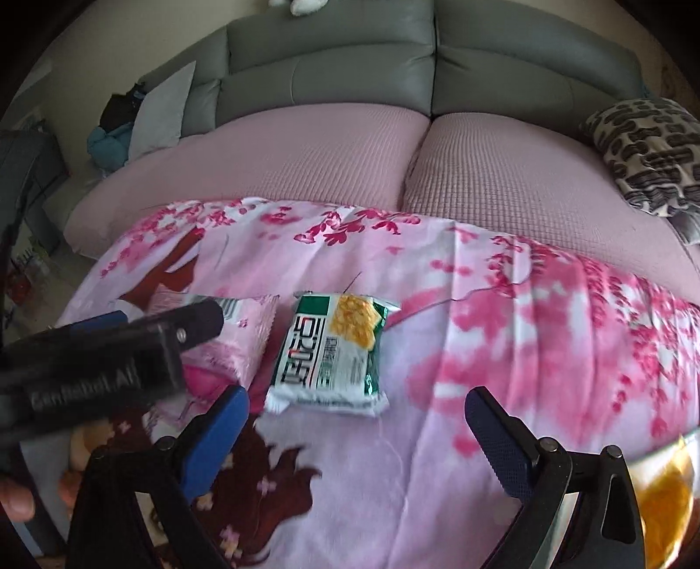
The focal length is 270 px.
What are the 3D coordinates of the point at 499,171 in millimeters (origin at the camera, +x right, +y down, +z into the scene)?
(190, -180, 283)

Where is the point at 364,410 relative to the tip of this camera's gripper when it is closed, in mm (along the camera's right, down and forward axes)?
(4, 17, 6)

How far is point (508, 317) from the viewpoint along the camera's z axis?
0.161 metres

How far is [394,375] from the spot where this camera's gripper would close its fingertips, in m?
0.030

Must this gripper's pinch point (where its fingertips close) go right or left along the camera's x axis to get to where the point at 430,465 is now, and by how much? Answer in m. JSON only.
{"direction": "right", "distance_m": 0.038}

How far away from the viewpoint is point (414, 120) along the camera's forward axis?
0.547 meters

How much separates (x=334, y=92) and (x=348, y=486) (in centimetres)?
86.0

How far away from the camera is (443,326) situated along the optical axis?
163 millimetres

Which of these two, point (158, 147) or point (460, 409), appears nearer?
point (460, 409)

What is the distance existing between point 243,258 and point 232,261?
0.012 m

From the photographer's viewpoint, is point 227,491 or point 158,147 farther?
point 158,147

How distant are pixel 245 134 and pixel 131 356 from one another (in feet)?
2.085

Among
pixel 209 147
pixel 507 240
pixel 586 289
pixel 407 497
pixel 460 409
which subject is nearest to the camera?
pixel 407 497

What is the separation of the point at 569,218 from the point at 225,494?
1.311 feet

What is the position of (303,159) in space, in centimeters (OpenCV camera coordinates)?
(-7.7, -22.7, 35.9)

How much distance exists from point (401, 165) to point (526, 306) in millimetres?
318

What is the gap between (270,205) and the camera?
0.268 metres

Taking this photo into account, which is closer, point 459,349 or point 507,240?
point 459,349

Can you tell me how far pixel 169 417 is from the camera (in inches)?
5.52

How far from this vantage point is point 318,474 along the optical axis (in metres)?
0.121

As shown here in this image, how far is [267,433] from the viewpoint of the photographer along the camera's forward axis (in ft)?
0.445

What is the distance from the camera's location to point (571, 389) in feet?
0.409

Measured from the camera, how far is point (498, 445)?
7.7 centimetres

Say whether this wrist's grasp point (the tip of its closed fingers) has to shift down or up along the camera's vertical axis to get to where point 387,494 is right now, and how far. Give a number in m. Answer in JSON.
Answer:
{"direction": "down", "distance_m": 0.057}

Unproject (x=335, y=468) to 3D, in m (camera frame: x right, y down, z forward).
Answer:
(-0.010, 0.083, 0.122)

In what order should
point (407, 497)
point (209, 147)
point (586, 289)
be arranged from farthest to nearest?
1. point (209, 147)
2. point (586, 289)
3. point (407, 497)
